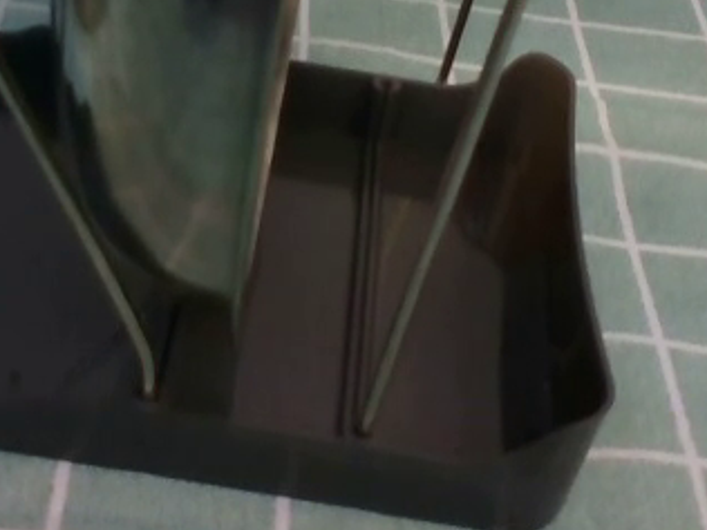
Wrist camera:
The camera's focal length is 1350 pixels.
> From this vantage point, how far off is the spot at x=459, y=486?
354 mm
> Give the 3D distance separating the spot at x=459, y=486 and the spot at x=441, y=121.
155 mm
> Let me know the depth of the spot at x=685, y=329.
443 mm
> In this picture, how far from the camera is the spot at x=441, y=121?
467 mm
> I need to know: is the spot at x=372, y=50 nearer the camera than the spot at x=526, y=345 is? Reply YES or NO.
NO
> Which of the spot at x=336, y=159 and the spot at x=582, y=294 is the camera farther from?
the spot at x=336, y=159
